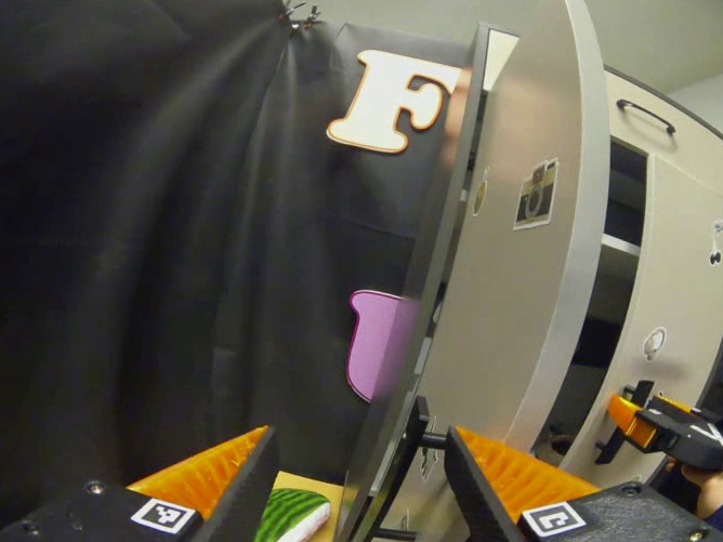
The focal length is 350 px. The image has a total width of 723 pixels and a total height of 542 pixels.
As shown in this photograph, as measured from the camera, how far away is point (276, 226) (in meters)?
0.726

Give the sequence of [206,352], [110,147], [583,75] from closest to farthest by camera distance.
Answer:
[583,75] < [110,147] < [206,352]

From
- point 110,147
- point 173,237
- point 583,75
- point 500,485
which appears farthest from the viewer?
point 173,237

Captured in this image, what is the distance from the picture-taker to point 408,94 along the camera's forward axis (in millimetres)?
700

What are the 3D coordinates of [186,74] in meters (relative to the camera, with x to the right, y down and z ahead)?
(-0.293, -0.377, 0.437)

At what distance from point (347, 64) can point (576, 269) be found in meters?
0.831

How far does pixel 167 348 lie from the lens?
1.878 ft

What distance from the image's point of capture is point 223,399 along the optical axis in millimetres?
688

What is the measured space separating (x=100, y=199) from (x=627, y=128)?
0.761m

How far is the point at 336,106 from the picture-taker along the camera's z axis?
71.5cm

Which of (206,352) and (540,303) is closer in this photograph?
(540,303)

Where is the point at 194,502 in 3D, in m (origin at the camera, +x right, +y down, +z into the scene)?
(-0.052, 0.080, 0.074)

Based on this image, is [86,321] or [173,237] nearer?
[86,321]

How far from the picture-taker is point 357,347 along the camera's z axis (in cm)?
72.7

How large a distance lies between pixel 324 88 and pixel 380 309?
0.603 m

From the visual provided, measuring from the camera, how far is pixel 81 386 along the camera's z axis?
14.02 inches

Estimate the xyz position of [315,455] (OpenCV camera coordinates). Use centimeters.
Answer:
(-11.4, 50.8, 72.4)

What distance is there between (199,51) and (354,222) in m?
0.502

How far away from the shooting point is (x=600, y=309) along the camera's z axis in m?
0.624

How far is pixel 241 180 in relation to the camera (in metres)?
0.697

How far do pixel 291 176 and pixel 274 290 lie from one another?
0.928ft

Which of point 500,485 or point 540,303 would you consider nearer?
point 500,485

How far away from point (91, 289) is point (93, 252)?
0.193ft
